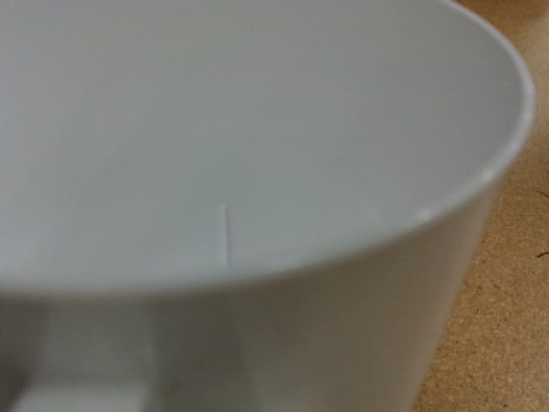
Q: How far does point (512, 266) sit from point (501, 296), in metres? Just the number.
A: 0.027
Q: What is the distance between the camera and point (506, 306), in metres? Just the number.
A: 0.300
Q: i need the depth for point (530, 280)
[metres] Just the number.
A: 0.315
